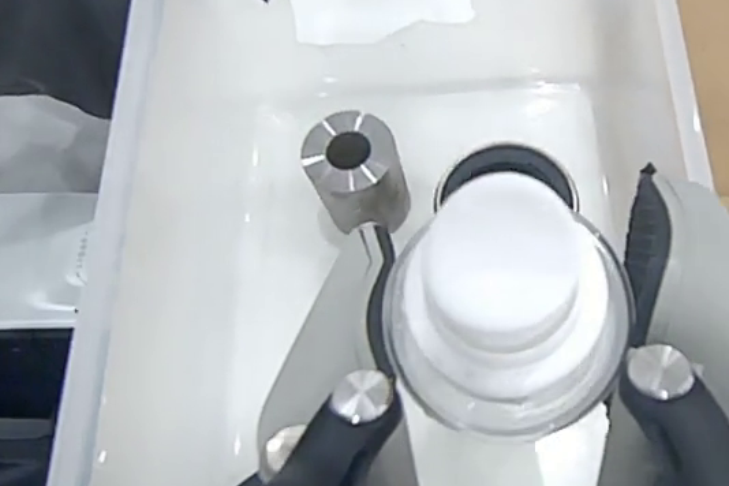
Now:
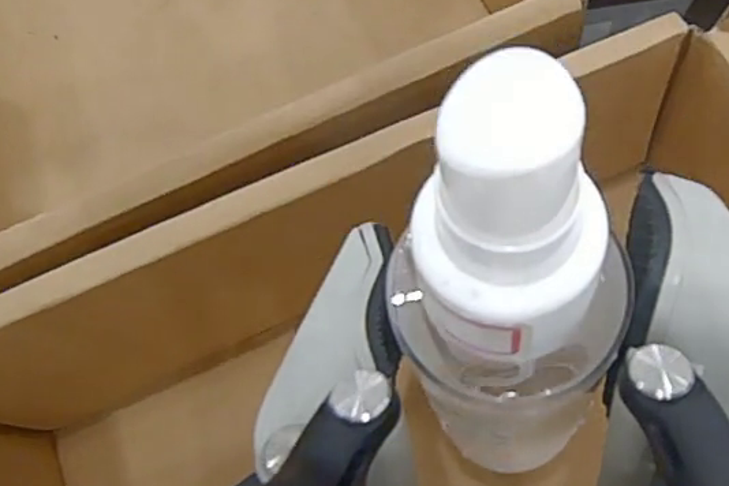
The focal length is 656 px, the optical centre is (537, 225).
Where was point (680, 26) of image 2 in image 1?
out of view
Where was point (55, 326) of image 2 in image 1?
out of view
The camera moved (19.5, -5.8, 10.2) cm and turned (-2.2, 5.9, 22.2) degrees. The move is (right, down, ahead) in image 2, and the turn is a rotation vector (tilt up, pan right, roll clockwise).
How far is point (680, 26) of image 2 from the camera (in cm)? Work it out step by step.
Match in image 1: out of view, so can't triangulate
Depth by eye ≈ 16.0 cm
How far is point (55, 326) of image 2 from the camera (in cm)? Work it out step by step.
Match in image 1: out of view, so can't triangulate
Depth by eye ≈ 14.8 cm
